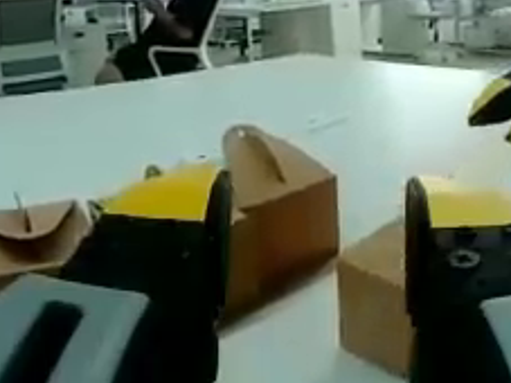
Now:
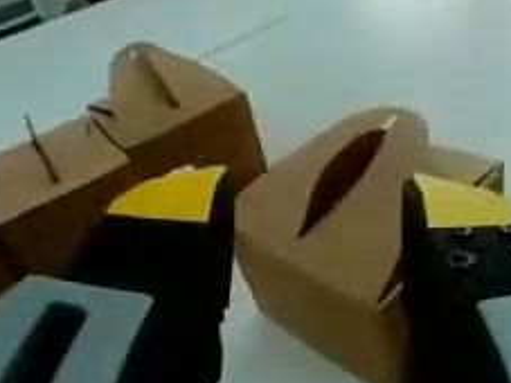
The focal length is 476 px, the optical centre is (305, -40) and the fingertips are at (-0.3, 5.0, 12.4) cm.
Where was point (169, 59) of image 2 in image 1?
[275, 142]
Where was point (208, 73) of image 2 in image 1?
[306, 157]
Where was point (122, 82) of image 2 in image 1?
[237, 154]
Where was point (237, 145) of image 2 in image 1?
[324, 218]
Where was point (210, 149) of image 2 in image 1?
[303, 219]
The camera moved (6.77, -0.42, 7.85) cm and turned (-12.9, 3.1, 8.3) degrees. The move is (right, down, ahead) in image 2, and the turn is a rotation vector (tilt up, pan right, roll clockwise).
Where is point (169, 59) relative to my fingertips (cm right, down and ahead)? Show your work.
Match in image 1: (275, 142)
Lens distortion: small
Corrected for the turn = (275, 142) rotated by (12.9, -3.1, -8.3) degrees = (269, 32)
Disparity in x = 269 - 169 = 100 px
Pixels from centre = 269 - 305 = -36 px
Depth = (focal length * move right - pixels from centre * move ahead) / disparity = (476 * 6.77 - (-36) * 7.85) / 100 = (3222.52 - (-282.6)) / 100 = 3505.12 / 100 = 35.1 cm
Right of the camera ≈ -10.4 cm
Down from the camera ≈ 7.6 cm
Offset = (right, down, depth) - fingertips = (-10.4, 7.6, 35.1) - (-0.3, 5.0, 12.4) = (-10.1, 2.6, 22.7) cm
Would closing now pinch that exact spot? no
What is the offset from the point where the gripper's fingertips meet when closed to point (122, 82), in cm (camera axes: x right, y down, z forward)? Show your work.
Match in image 1: (237, 154)
Lens distortion: too large to triangulate
Estimated depth ≈ 31.4 cm
Right of the camera ≈ -13.0 cm
Down from the camera ≈ 8.7 cm
Offset = (right, down, depth) - fingertips = (-13.0, 8.7, 31.4) - (-0.3, 5.0, 12.4) = (-12.7, 3.7, 19.0) cm
Would closing now pinch that exact spot? no
